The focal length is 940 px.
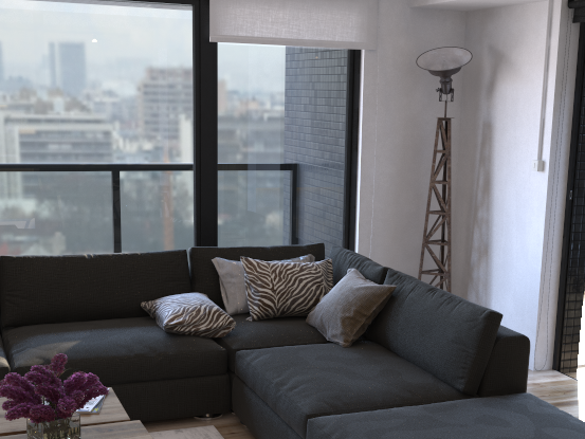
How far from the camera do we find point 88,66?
5.29m

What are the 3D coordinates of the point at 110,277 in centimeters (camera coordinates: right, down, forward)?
(-93, 30, 486)

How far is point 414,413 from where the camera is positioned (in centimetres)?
344

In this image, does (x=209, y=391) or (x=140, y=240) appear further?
(x=140, y=240)

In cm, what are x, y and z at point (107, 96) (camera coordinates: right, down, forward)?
(-102, -67, 534)

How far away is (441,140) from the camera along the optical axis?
18.9ft

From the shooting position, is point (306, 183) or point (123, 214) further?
point (306, 183)

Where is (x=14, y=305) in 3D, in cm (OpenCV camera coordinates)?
(-137, 43, 470)

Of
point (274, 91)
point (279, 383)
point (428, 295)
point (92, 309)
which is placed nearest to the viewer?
point (279, 383)

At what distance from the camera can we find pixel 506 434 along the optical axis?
10.5 ft

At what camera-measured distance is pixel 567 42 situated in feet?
16.6

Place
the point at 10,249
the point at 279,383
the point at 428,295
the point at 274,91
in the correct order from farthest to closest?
the point at 274,91 > the point at 10,249 > the point at 428,295 > the point at 279,383

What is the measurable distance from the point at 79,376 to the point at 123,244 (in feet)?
8.22

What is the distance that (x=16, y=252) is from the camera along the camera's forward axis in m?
5.27

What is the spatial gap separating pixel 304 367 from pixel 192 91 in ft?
7.01

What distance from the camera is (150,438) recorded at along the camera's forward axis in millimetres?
3186

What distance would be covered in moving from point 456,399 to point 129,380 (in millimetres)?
1492

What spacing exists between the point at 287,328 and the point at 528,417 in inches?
61.4

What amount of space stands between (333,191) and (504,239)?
3.59 feet

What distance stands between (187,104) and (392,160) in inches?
52.0

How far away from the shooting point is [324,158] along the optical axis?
583 cm

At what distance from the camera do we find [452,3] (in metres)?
5.48

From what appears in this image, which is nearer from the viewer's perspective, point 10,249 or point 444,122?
point 10,249
